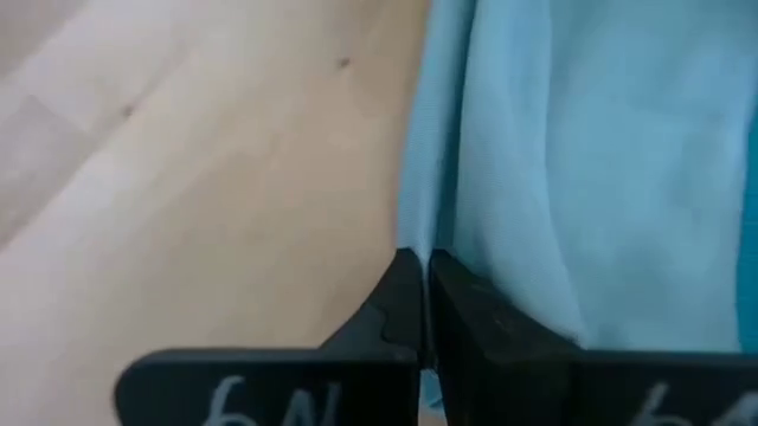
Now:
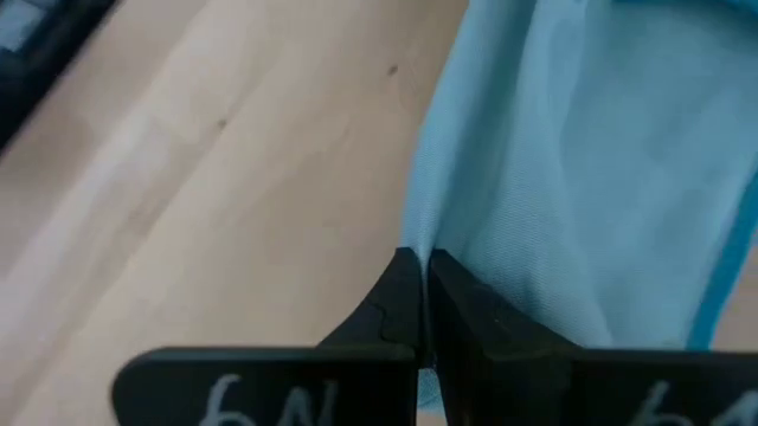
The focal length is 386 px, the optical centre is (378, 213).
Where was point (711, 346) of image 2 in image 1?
hidden
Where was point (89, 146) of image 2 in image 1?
out of view
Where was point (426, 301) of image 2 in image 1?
on the gripper
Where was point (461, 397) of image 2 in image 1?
on the gripper
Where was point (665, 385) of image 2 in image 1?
on the gripper
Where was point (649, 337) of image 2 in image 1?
hidden
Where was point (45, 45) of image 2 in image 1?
out of view
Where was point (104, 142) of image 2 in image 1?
out of view
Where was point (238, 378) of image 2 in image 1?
on the gripper
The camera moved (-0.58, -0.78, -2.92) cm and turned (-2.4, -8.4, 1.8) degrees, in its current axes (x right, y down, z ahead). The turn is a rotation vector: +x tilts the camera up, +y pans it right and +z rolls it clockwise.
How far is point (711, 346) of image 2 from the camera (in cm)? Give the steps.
Match in image 1: hidden, so can't triangulate
Depth: about 11.9 cm
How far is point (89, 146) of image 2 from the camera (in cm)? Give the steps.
Match in image 1: out of view, so can't triangulate
Depth: about 17.8 cm
